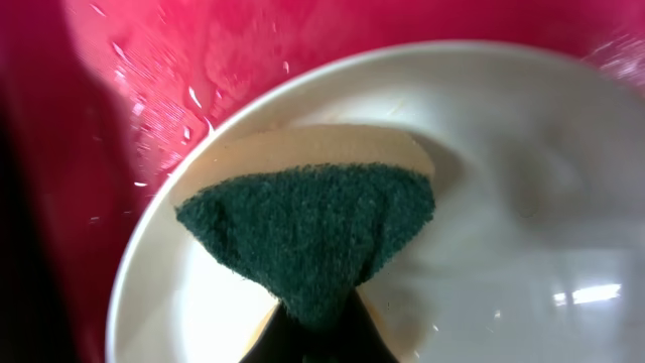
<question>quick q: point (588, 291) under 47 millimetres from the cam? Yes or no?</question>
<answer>No.</answer>
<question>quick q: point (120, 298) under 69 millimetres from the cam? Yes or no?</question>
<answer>No.</answer>
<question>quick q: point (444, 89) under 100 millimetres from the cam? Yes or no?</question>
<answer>Yes.</answer>
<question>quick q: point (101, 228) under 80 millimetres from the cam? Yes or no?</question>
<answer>No.</answer>
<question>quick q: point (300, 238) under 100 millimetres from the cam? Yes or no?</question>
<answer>Yes.</answer>
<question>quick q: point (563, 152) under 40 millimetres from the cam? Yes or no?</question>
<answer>No.</answer>
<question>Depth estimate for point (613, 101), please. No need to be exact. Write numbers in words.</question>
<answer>Eighty-four millimetres.</answer>
